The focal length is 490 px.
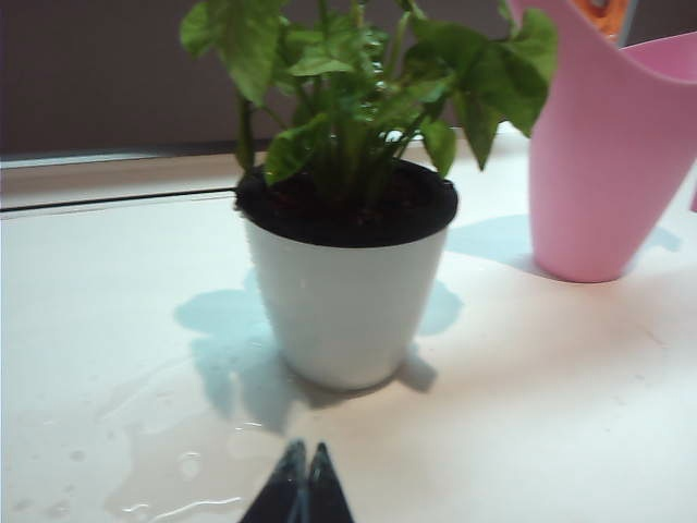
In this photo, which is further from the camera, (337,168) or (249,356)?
(249,356)

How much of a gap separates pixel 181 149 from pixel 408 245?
20.96 inches

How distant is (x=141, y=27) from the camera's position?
0.593 m

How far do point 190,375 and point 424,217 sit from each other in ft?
0.631

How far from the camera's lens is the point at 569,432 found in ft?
1.012

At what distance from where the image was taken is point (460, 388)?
33.6cm

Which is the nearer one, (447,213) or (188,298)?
(447,213)

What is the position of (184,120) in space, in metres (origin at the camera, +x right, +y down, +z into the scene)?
(-0.233, -0.192, 0.667)

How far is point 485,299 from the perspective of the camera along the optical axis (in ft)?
1.410

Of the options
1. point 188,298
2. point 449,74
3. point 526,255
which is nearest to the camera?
point 449,74

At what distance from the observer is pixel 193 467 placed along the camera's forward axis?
27.5 centimetres

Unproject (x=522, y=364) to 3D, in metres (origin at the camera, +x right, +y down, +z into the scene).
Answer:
(0.119, 0.074, 0.360)

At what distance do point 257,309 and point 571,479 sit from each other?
0.249 m

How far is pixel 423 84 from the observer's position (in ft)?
0.706

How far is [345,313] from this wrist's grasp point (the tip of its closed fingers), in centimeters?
18.1

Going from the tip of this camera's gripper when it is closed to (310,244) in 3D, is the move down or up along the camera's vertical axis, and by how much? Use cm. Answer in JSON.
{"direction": "up", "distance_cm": 4.7}

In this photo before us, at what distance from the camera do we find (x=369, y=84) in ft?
0.719

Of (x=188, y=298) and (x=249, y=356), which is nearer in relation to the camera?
(x=249, y=356)

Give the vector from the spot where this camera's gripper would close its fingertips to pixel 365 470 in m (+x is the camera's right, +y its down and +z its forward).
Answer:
(0.013, 0.078, 0.183)

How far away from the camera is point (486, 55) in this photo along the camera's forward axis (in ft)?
0.748

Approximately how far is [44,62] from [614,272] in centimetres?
66.1

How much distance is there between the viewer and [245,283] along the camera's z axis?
0.433m

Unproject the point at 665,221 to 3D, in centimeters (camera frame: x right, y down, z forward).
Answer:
(36.3, -4.8, 58.6)

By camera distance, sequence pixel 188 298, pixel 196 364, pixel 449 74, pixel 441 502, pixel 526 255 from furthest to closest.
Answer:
pixel 526 255 > pixel 188 298 > pixel 196 364 > pixel 441 502 > pixel 449 74

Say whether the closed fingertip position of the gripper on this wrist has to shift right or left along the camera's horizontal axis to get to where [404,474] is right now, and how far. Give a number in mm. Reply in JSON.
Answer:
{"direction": "right", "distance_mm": 35}

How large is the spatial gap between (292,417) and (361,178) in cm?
15.3

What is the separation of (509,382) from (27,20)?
62.7 centimetres
